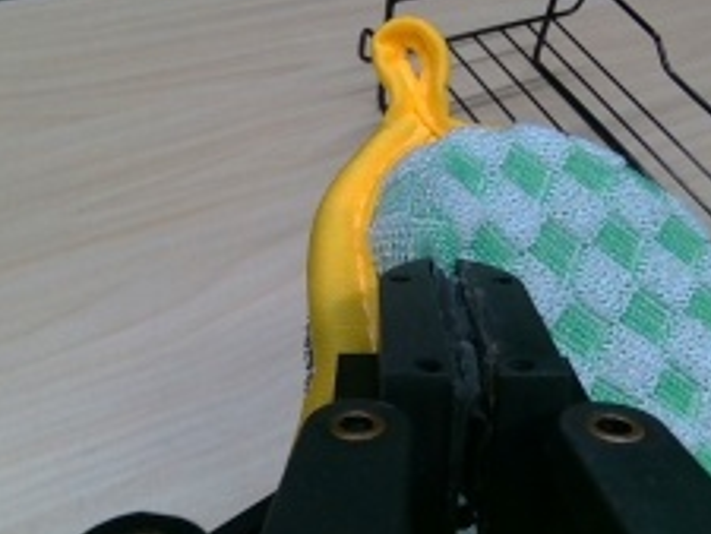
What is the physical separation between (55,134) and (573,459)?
34.2 centimetres

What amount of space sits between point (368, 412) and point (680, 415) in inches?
3.28

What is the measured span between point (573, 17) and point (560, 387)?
422mm

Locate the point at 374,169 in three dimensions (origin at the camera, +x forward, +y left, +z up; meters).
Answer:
(0.154, -0.004, 0.022)

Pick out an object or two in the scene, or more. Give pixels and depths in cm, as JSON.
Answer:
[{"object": "pot holder", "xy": [601, 276], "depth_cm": 14.4}]

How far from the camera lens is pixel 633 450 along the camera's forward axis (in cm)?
6.8

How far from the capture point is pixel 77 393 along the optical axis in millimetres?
270

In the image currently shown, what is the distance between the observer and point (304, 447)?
68 millimetres

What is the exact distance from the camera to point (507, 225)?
5.66 inches

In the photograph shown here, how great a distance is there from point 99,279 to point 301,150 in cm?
12.0

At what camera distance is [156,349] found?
283 millimetres

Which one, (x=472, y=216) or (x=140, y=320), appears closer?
(x=472, y=216)

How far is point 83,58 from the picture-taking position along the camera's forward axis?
0.39 m

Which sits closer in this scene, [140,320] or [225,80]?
[140,320]

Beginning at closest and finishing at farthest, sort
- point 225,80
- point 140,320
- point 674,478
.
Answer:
1. point 674,478
2. point 140,320
3. point 225,80

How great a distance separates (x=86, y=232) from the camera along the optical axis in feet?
1.04

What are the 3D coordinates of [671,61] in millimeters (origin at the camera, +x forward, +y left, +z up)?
(424, -199, 129)

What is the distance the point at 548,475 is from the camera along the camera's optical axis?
0.258 ft
